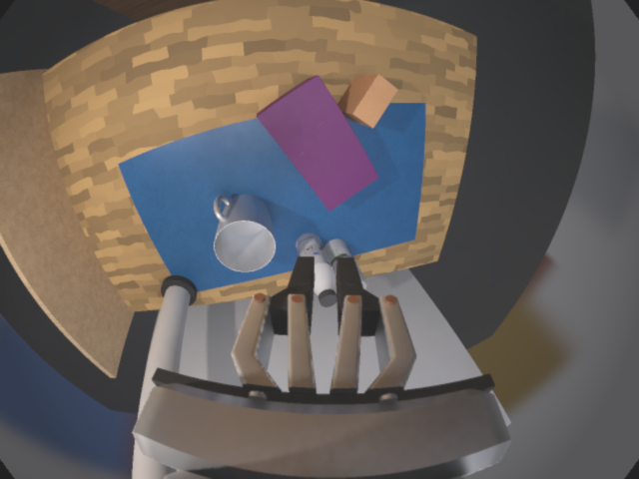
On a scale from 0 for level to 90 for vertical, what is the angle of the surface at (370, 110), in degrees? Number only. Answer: 0
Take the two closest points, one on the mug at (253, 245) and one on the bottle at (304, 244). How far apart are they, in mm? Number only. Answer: 73
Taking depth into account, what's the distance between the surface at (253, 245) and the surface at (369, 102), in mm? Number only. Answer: 315
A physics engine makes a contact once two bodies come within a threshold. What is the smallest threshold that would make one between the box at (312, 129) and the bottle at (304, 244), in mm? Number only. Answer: 86
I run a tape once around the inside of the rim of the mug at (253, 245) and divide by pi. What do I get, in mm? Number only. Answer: 93
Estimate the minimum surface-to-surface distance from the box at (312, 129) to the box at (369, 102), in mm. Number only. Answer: 7
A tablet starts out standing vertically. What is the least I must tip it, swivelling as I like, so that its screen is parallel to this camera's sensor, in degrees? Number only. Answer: 53
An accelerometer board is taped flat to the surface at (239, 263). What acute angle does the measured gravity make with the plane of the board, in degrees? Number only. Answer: 0
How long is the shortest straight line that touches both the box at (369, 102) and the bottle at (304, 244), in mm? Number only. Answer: 238
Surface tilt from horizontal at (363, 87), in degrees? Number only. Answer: 89
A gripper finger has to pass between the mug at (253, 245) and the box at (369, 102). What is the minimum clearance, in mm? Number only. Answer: 203
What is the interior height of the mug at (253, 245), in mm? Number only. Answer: 104
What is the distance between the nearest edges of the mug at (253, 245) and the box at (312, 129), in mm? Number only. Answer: 86
